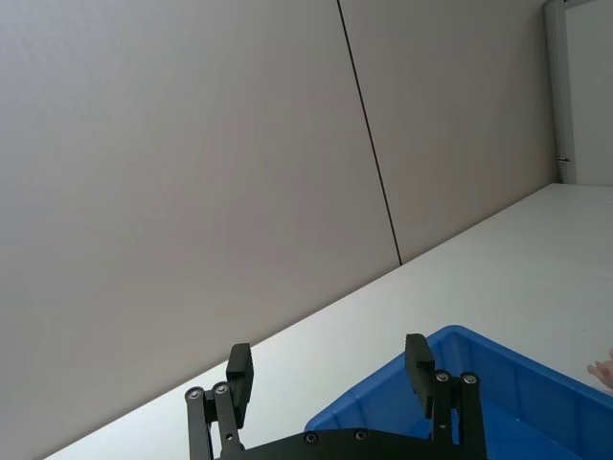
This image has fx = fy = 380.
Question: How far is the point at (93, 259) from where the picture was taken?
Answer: 43.3 cm.

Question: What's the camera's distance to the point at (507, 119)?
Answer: 70.0 cm.

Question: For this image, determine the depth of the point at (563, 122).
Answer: 70.9 cm.

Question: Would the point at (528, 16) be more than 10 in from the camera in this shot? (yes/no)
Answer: Yes.

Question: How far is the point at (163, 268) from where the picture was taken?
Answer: 47.3 cm.

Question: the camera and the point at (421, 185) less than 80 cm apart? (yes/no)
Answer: Yes.

